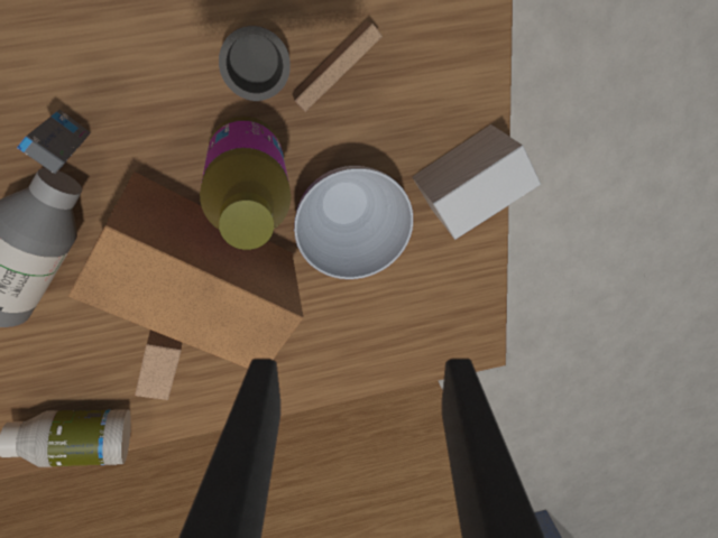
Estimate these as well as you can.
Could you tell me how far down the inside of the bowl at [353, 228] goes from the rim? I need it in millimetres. 47 millimetres
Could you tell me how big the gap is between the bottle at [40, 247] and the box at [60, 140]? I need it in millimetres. 23 millimetres
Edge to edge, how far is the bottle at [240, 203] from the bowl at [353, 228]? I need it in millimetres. 17 millimetres
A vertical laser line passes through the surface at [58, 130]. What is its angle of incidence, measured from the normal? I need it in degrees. 90°
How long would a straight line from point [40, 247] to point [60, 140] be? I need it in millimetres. 77 millimetres
